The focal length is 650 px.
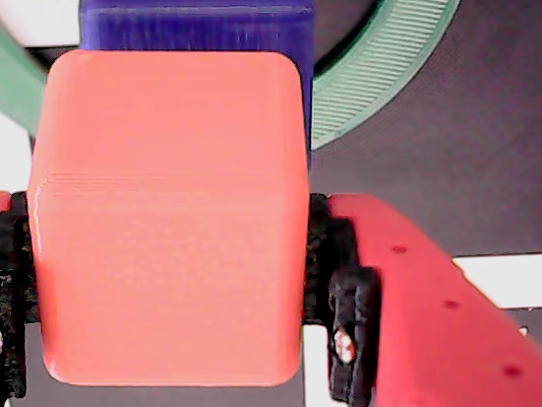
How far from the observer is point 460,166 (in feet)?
0.40

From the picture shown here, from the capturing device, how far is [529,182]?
4.76 inches

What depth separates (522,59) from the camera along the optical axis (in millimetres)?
112

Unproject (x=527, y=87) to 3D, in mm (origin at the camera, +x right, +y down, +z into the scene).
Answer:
(47, -21, 114)

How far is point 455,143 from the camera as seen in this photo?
11.9 cm

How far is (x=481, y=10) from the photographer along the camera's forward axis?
10.7 cm

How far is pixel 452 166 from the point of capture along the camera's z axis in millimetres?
120

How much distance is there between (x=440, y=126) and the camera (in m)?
0.12

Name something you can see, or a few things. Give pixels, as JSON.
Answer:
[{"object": "orange cube", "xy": [169, 218]}]

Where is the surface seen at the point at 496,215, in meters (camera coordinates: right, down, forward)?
(0.044, 0.002, 0.124)

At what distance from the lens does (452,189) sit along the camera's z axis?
0.399 feet
